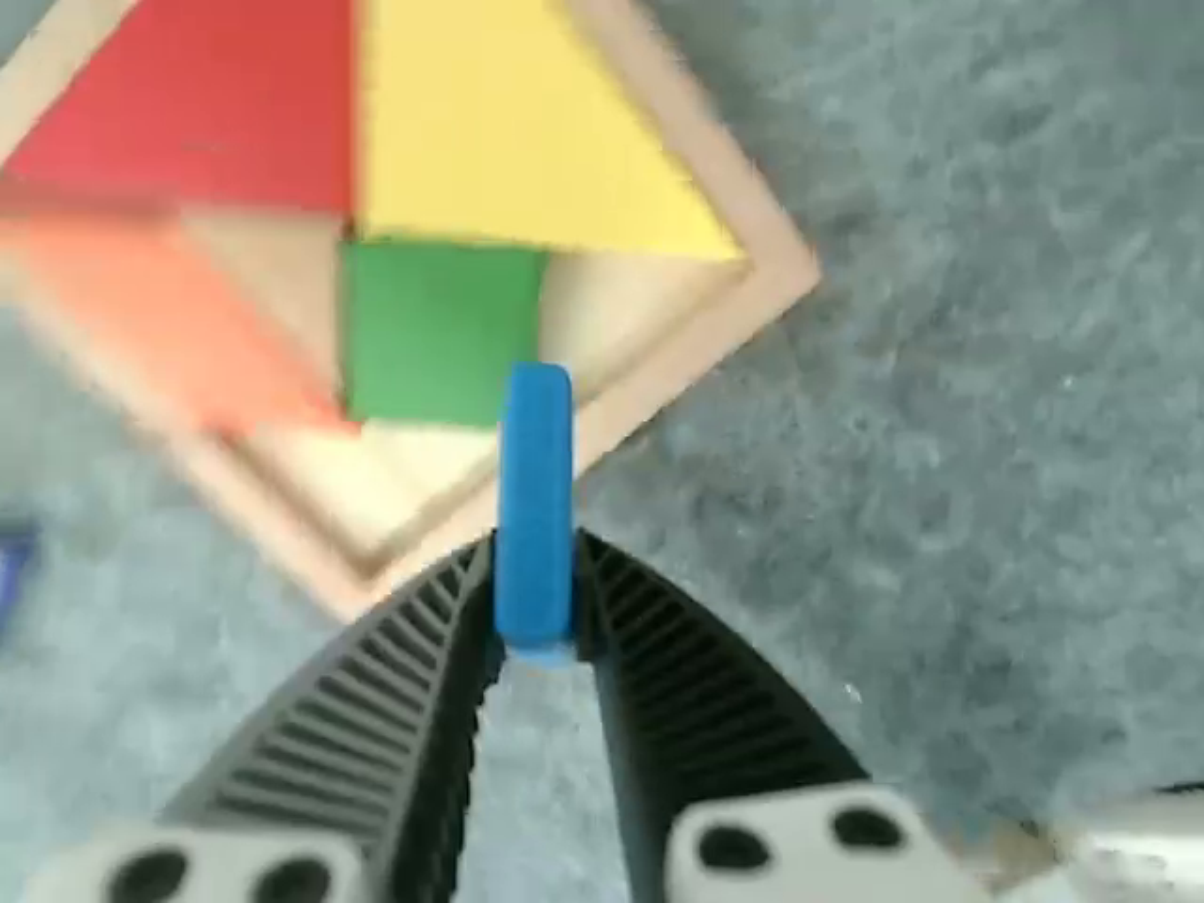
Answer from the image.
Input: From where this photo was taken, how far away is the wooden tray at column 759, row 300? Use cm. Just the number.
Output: 15.9
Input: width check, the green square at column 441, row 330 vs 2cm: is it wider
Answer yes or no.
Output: yes
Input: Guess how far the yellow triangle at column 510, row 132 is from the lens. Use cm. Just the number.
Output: 15.1
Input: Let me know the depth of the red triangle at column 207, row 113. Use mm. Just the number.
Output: 153
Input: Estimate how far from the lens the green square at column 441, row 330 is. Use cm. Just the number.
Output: 16.4
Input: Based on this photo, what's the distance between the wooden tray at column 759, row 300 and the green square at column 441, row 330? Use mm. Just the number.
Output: 61
